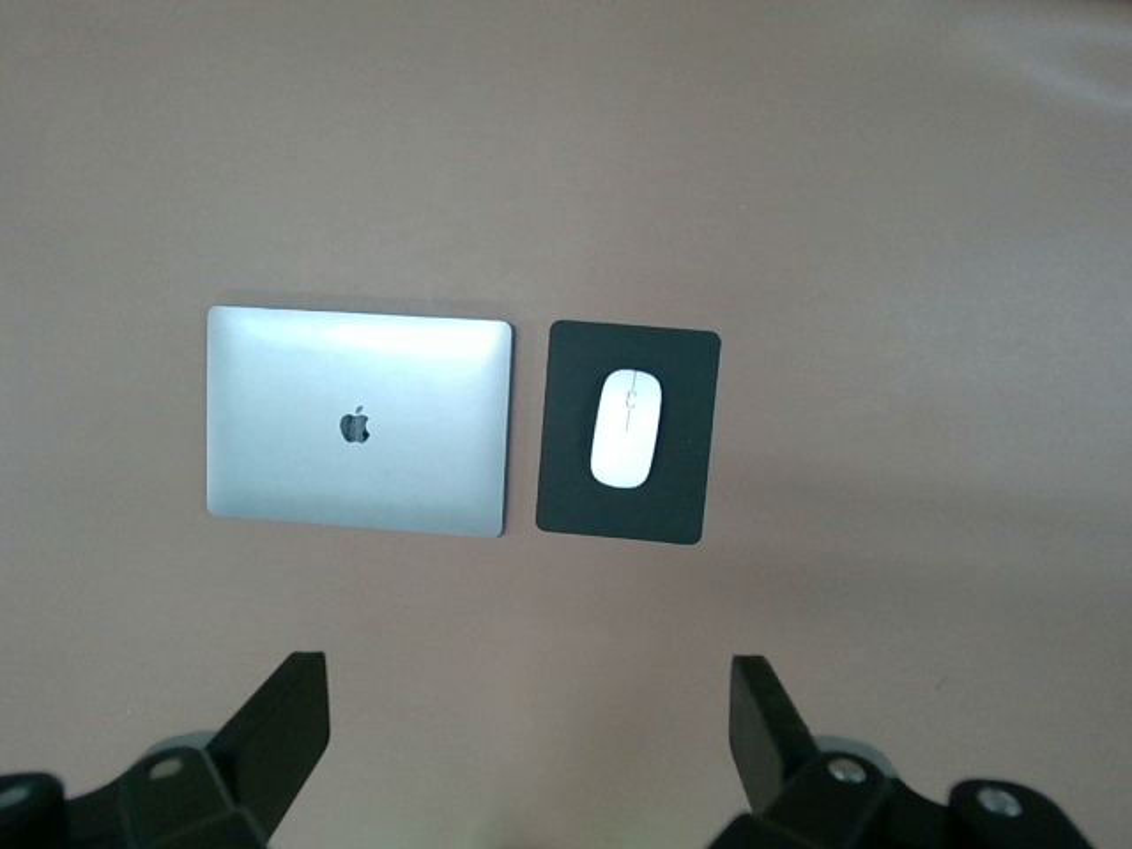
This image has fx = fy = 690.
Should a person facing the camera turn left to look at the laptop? No
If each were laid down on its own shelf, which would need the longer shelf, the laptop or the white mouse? The laptop
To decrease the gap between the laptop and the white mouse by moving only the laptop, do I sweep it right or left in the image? Right
